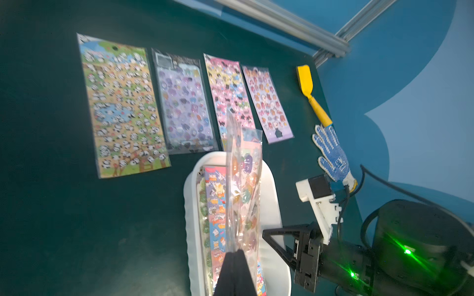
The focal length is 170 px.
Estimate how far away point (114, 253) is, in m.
0.22
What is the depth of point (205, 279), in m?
0.23
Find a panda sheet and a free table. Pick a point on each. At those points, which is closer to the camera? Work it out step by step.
Panda sheet: pixel (120, 107), depth ≈ 26.7 cm
Free table: pixel (38, 115), depth ≈ 21.9 cm
Comparison: 21.9 < 26.7
Closer: free table
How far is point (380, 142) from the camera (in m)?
0.51
